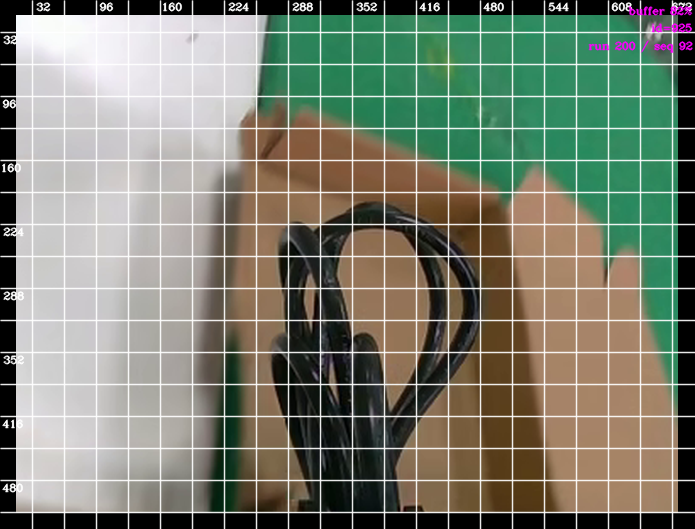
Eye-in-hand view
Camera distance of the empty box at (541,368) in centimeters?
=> The camera is separated from the empty box at (541,368) by 44.1 cm.
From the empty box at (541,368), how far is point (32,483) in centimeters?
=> A straight line from the empty box at (541,368) to point (32,483) would be 31.2 cm long.
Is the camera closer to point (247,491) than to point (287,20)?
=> yes
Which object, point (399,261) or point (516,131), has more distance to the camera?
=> Of the pair point (399,261) and point (516,131), the one farther out is point (516,131).
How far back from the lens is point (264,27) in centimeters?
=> The depth of point (264,27) is 54.5 cm.
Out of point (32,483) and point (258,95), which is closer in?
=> Comparing how far point (32,483) and point (258,95) are from the camera, the nearer is point (32,483).
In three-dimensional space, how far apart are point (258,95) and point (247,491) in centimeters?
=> A string stretched from point (258,95) to point (247,491) would measure 31.0 cm.
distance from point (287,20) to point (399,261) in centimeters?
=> Point (399,261) lies at a distance from point (287,20) of about 23.0 cm.
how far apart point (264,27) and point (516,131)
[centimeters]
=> The actual distance between point (264,27) and point (516,131) is close to 27.1 cm.
